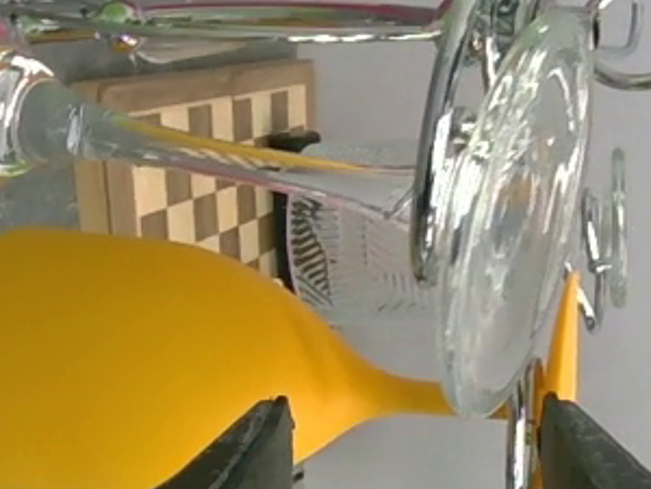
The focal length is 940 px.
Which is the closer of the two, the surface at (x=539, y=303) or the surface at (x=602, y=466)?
The surface at (x=602, y=466).
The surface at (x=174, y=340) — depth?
Looks like 0.254 meters.
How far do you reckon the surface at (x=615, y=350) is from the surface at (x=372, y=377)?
0.576 meters or so.
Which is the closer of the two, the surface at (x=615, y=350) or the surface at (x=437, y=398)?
The surface at (x=437, y=398) is in front.
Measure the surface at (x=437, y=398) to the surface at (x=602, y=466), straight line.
It comes to 0.156 meters.
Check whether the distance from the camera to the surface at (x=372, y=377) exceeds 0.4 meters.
No.
